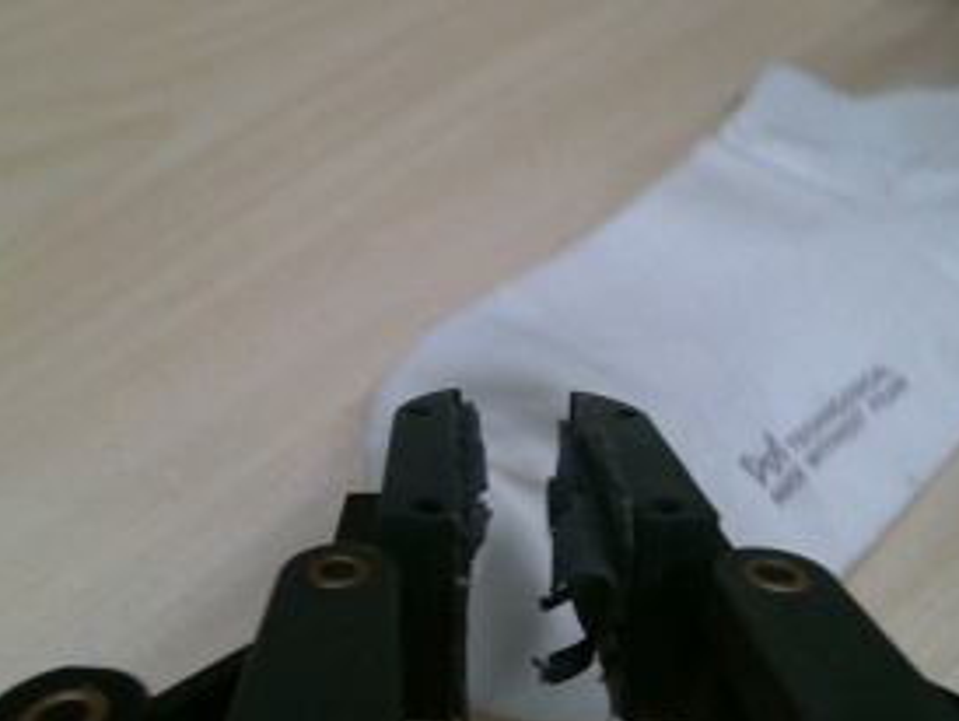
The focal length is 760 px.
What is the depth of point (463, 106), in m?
0.184
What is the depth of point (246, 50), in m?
0.191
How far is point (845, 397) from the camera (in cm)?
15.0
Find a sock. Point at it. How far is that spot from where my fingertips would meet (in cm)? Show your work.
Where the fingertips would meet: pixel (516, 470), depth ~ 11.4 cm
Sock: pixel (824, 295), depth ~ 15.8 cm
Forward = object depth - fingertip depth = 15.8 - 11.4 = 4.4 cm
Right of the fingertips ~ 6.8 cm
Down from the fingertips ~ -3.4 cm
Distance = sqrt(forward**2 + right**2 + down**2) = sqrt(4.4**2 + 6.8**2 + (-3.4)**2) = 8.8 cm
